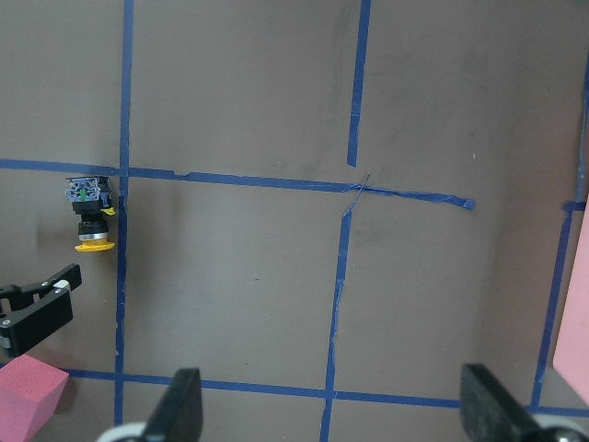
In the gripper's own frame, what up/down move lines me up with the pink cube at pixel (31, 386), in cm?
14.6 cm down
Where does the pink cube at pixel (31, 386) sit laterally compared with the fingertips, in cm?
29.6 cm to the left
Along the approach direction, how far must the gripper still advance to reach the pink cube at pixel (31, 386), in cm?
27.4 cm
